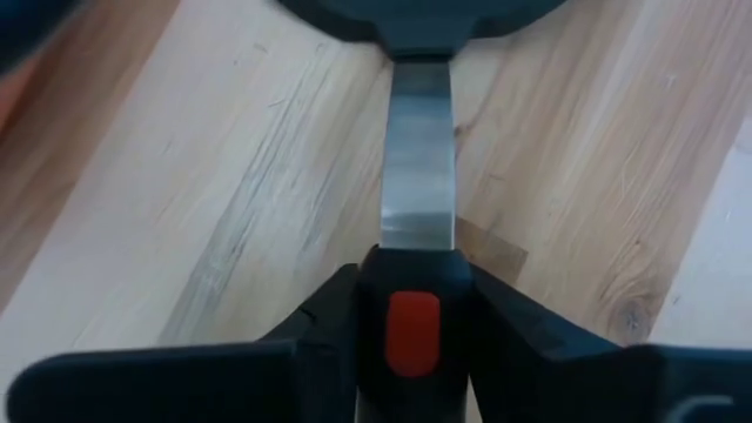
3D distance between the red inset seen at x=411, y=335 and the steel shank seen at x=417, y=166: 0.04 m
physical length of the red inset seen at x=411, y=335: 0.02 m
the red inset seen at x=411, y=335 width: 0.01 m
